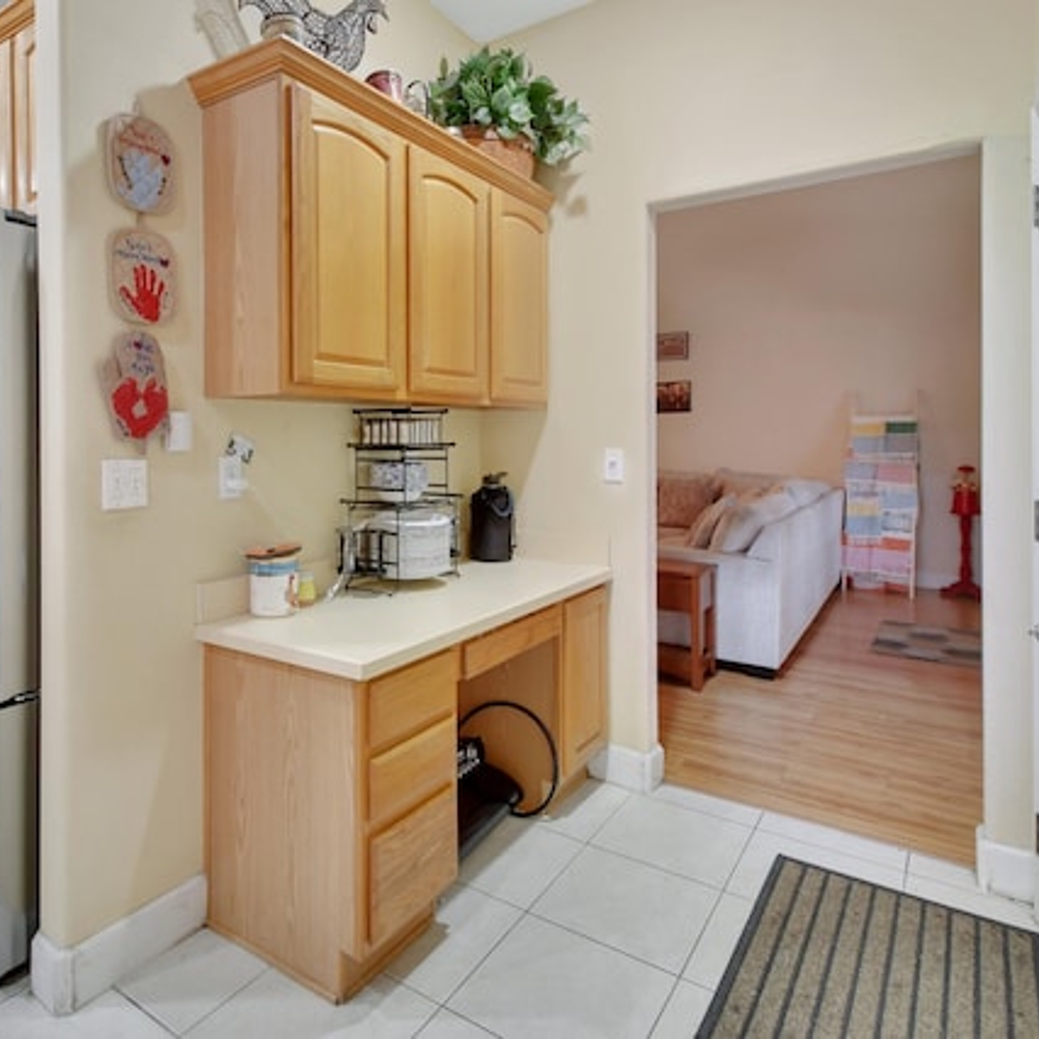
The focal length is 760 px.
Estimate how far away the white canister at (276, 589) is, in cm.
203.5
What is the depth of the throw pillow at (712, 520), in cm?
435.2
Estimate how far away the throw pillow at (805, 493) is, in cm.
508.8
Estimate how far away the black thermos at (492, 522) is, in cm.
285.2
